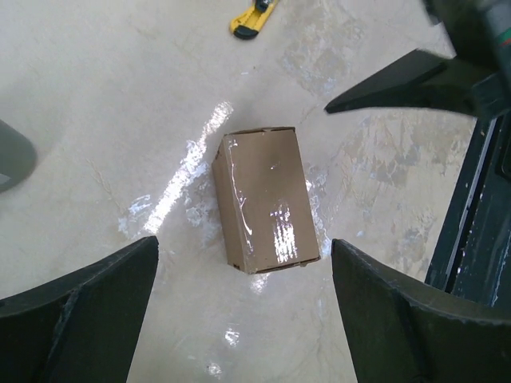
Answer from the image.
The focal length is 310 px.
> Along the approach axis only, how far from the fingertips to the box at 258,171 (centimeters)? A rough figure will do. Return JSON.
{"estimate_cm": 10}
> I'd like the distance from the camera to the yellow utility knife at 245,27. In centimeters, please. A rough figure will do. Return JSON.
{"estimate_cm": 37}
